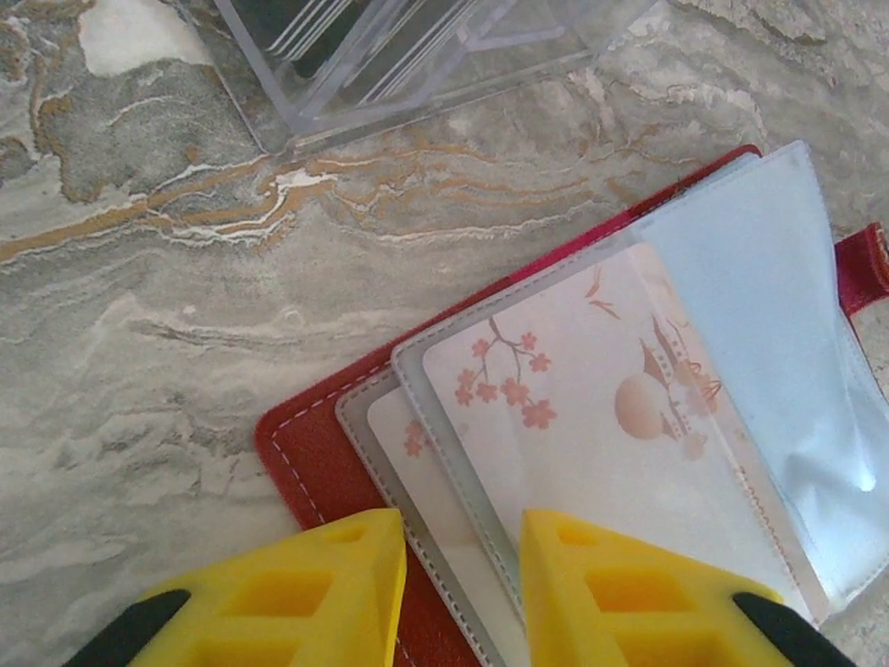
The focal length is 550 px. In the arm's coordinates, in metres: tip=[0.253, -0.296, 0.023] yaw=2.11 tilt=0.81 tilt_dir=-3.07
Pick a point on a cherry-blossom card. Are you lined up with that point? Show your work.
Cherry-blossom card: pixel (584, 403)
Going straight down, the gripper lands at: (448, 537)
Gap right in the image ≈ 0.025 m
Gap up in the image ≈ 0.024 m
Image right, in the arm's axes = (cos(yaw), sin(yaw)) = (cos(2.11), sin(2.11)) = (-0.513, 0.858)
Image up, in the arm's axes = (-sin(yaw), cos(yaw)) = (-0.858, -0.513)
Move = gap right * image right + gap up * image up = 0.025 * (-0.513, 0.858) + 0.024 * (-0.858, -0.513) = (-0.033, 0.009) m
New position = tip + move = (0.253, -0.296) + (-0.033, 0.009) = (0.220, -0.287) m
Length of the move = sqrt((-0.033)^2 + 0.009^2) = 0.034 m
Lined up (within 0.02 m)? 0.034 >= 0.02, so no
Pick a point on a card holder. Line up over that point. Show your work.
Card holder: pixel (313, 445)
Going straight down, the gripper lands at: (448, 537)
Gap right in the image ≈ -0.024 m
Gap up in the image ≈ 0.015 m
Image right, in the arm's axes = (cos(yaw), sin(yaw)) = (cos(2.11), sin(2.11)) = (-0.513, 0.858)
Image up, in the arm's axes = (-sin(yaw), cos(yaw)) = (-0.858, -0.513)
Move = gap right * image right + gap up * image up = -0.024 * (-0.513, 0.858) + 0.015 * (-0.858, -0.513) = (-0.001, -0.028) m
New position = tip + move = (0.253, -0.296) + (-0.001, -0.028) = (0.252, -0.324) m
Length of the move = sqrt((-0.001)^2 + (-0.028)^2) = 0.028 m
Lined up already (within 0.02 m)? 0.028 >= 0.02, so no
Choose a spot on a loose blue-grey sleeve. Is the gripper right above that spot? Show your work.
Loose blue-grey sleeve: pixel (778, 307)
Going straight down, the gripper lands at: (448, 537)
Gap right in the image ≈ 0.078 m
Gap up in the image ≈ 0.048 m
Image right, in the arm's axes = (cos(yaw), sin(yaw)) = (cos(2.11), sin(2.11)) = (-0.513, 0.858)
Image up, in the arm's axes = (-sin(yaw), cos(yaw)) = (-0.858, -0.513)
Move = gap right * image right + gap up * image up = 0.078 * (-0.513, 0.858) + 0.048 * (-0.858, -0.513) = (-0.081, 0.042) m
New position = tip + move = (0.253, -0.296) + (-0.081, 0.042) = (0.172, -0.254) m
Length of the move = sqrt((-0.081)^2 + 0.042^2) = 0.091 m
Lined up (within 0.02 m)? 0.091 >= 0.02, so no
